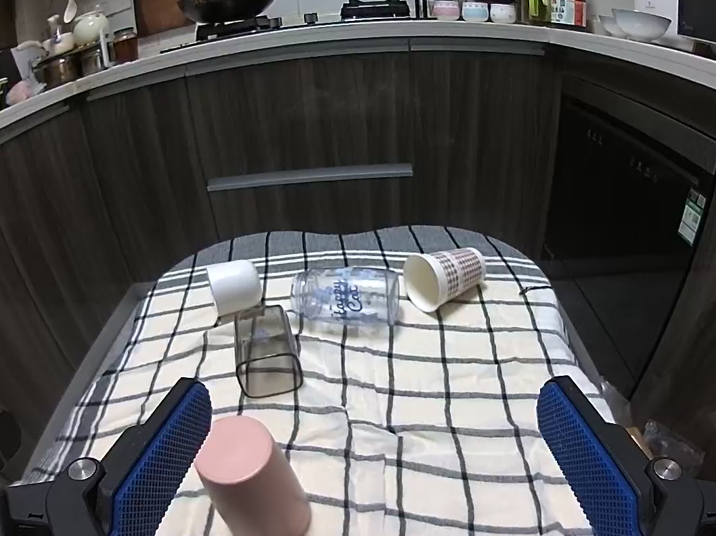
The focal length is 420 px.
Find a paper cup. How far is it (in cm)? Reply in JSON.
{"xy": [444, 277], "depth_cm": 49.7}
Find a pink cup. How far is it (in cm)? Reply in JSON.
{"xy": [254, 483], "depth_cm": 23.6}
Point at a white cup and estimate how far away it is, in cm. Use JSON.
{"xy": [233, 287], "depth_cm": 51.4}
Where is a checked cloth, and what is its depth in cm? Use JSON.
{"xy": [436, 409], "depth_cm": 40.1}
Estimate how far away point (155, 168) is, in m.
1.10
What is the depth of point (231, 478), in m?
0.23
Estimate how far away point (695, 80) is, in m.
0.43
